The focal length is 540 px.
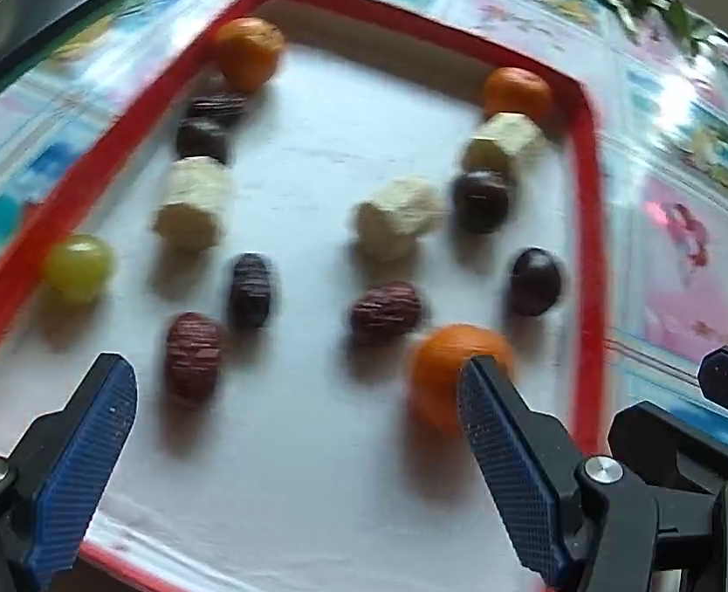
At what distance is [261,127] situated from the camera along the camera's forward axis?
0.783 ft

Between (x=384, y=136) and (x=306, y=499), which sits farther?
(x=384, y=136)

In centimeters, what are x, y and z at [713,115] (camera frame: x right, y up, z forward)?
(31.5, 14.3, 38.4)

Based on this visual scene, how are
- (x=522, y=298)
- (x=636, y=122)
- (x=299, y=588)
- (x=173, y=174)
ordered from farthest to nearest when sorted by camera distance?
(x=636, y=122), (x=522, y=298), (x=173, y=174), (x=299, y=588)

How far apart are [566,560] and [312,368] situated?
129mm

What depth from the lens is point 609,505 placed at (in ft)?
0.237

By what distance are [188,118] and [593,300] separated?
183mm

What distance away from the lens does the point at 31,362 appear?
158 mm

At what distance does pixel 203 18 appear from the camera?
28.1 cm

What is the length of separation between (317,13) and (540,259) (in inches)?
7.61

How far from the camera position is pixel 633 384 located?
220 mm

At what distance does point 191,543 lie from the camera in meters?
0.147

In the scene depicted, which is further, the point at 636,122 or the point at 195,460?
the point at 636,122

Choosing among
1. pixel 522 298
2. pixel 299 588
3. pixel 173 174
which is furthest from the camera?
pixel 522 298

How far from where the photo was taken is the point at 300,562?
152 mm

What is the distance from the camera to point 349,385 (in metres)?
0.186

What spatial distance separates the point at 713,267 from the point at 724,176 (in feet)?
0.359

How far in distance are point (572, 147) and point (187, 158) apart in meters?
0.208

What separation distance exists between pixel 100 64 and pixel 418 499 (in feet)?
0.842

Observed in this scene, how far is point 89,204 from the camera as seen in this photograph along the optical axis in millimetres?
183

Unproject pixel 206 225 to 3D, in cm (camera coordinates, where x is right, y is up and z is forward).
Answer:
(-5.5, 2.4, 18.3)

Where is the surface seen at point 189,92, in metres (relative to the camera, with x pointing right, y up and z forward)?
(-0.080, 0.094, 0.229)

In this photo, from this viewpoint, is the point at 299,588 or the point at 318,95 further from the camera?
the point at 318,95
